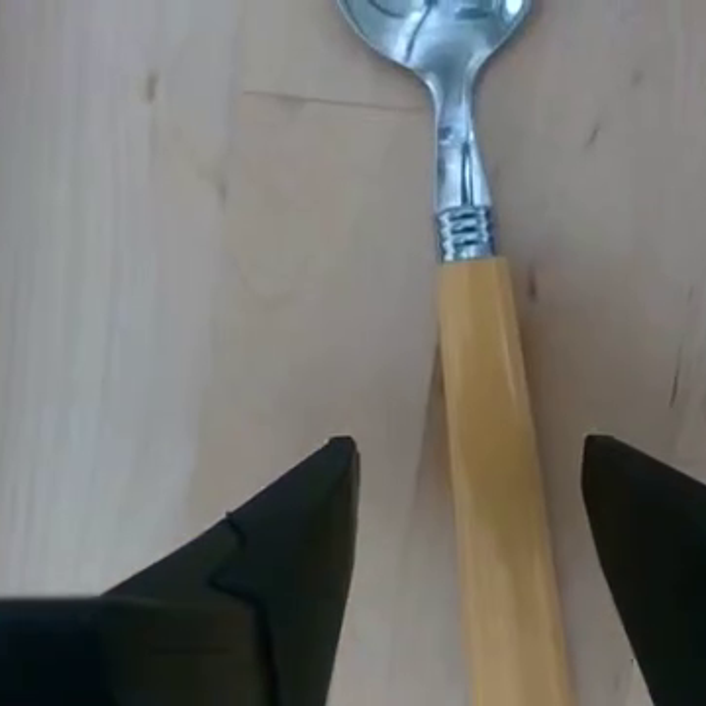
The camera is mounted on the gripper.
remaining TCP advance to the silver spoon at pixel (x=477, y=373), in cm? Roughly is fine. 1 cm.
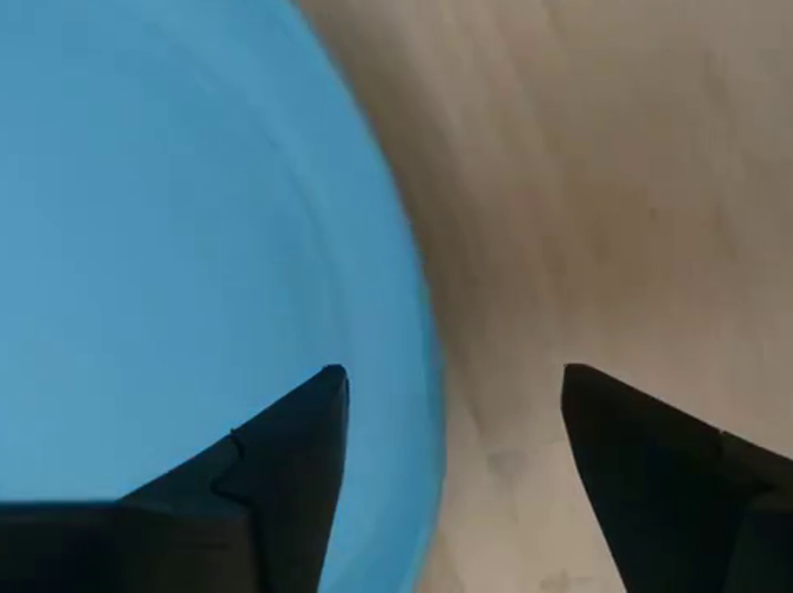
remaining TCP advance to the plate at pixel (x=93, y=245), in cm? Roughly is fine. 5 cm.
